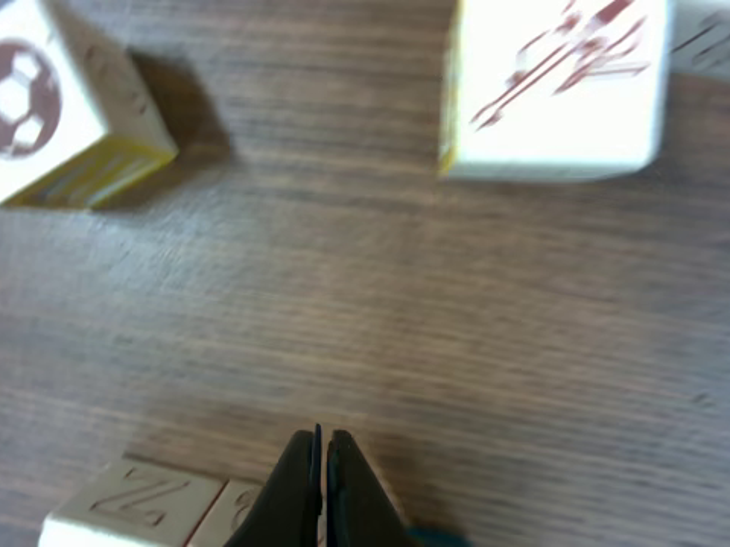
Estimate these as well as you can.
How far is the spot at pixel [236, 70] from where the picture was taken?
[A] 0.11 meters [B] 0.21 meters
[A] 0.11 meters
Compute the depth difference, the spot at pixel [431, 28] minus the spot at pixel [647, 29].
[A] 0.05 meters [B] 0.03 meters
[B] 0.03 meters
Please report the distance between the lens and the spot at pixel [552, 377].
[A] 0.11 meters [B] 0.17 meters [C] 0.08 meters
[A] 0.11 meters
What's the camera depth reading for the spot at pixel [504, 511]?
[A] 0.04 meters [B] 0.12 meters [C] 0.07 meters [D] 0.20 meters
[B] 0.12 meters
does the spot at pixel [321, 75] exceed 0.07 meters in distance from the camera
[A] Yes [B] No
[A] Yes
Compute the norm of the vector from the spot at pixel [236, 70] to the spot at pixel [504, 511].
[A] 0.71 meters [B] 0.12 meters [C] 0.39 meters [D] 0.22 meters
[B] 0.12 meters
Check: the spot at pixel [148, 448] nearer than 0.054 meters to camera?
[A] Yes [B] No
[B] No
